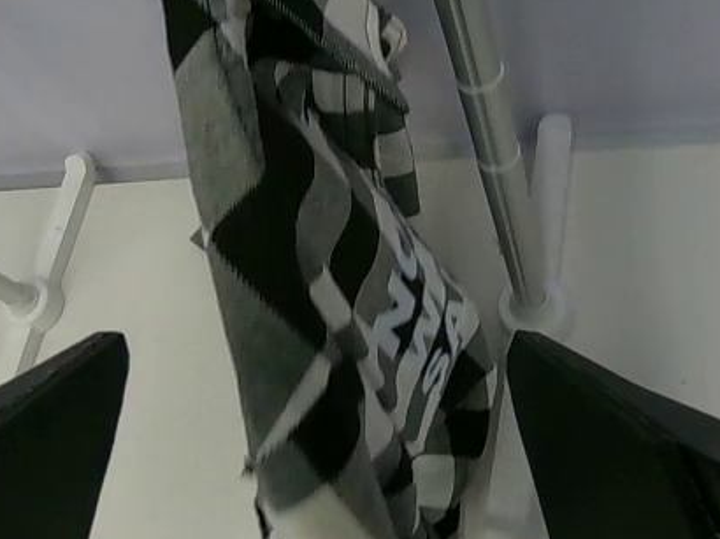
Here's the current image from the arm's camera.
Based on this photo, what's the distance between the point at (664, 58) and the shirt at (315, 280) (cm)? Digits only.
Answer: 46.7
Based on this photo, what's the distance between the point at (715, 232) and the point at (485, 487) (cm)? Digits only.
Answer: 28.0
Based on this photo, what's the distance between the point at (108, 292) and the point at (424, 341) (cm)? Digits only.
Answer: 47.7
